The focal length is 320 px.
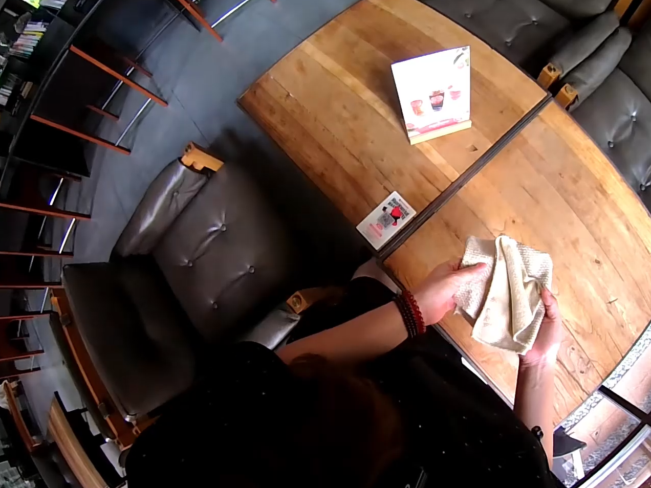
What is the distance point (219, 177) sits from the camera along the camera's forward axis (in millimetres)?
1109

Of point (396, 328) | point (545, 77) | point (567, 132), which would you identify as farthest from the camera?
point (545, 77)

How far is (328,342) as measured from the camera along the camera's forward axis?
378mm

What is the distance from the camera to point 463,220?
62.8cm

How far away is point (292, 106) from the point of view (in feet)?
2.531

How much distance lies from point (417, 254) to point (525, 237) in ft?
0.820

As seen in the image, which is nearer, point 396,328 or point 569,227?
point 396,328

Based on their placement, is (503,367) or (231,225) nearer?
(503,367)

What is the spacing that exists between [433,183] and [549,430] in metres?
0.544

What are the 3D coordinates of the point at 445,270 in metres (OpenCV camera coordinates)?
(0.164, 0.036, 0.413)

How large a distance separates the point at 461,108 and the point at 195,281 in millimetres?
1007

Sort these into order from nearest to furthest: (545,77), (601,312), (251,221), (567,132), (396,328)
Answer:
1. (396,328)
2. (601,312)
3. (567,132)
4. (545,77)
5. (251,221)

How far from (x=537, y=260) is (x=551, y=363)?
156 mm

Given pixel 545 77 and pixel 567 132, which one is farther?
pixel 545 77

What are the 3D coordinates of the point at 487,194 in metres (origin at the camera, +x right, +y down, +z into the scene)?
(0.349, -0.112, 0.616)

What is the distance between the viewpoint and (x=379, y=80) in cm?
71.3

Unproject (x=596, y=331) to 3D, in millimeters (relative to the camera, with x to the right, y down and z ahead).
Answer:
(629, 207, 514)

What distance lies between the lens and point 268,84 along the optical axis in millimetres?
806

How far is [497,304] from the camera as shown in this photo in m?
0.384

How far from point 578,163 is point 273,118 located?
0.789 metres

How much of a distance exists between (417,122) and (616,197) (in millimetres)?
536

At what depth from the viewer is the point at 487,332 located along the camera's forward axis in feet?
1.257

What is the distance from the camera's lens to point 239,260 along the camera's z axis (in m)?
1.063
